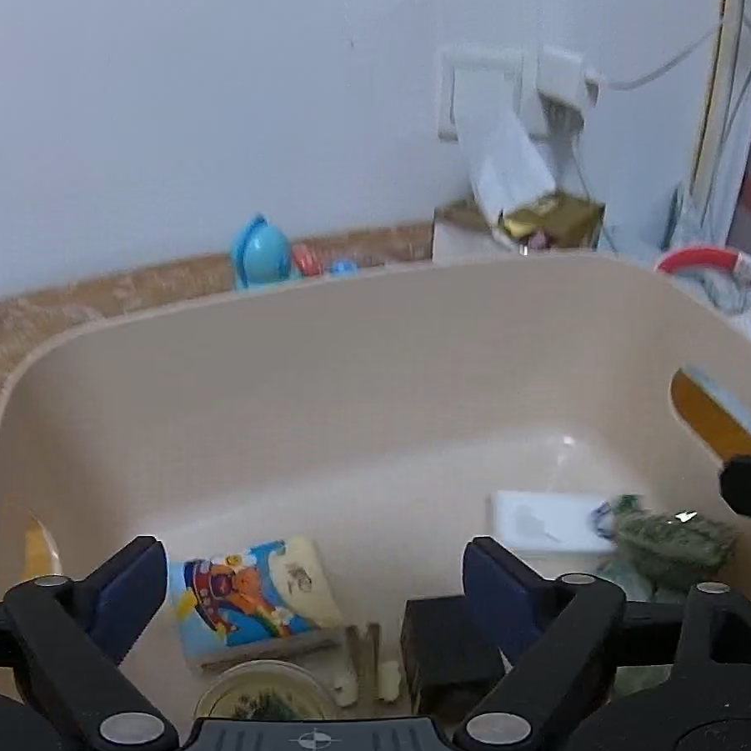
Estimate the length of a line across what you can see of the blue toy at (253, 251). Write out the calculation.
Actual size ~ 4.2 cm
Edge pixels: (231, 256), (289, 244)
Apparent size = sqrt((289 - 231)**2 + (256 - 244)**2) = 59 px
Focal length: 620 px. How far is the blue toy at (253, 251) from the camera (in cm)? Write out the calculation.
Distance = focal length * actual size / apparent size = 620 * 4.2 / 59 = 44.1 cm
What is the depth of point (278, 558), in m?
0.26
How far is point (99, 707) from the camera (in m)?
0.06
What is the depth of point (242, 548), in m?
0.29
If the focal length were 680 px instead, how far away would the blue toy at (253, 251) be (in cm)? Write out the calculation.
Distance = focal length * actual size / apparent size = 680 * 4.2 / 59 = 48.4 cm
